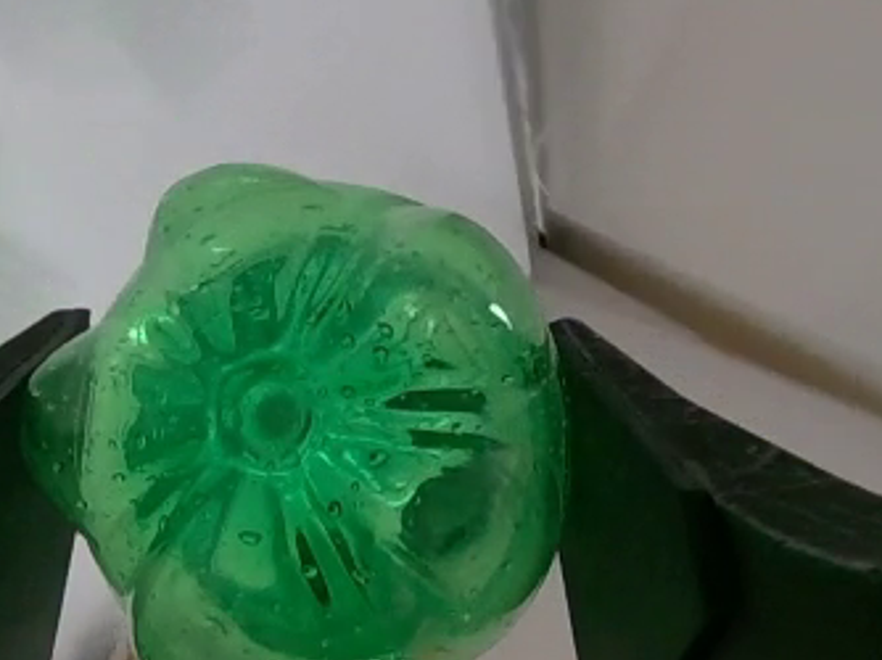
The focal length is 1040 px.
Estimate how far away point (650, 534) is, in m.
0.090
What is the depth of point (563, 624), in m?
0.802
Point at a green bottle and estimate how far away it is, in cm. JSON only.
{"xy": [299, 442], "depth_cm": 11.0}
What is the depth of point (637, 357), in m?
0.856
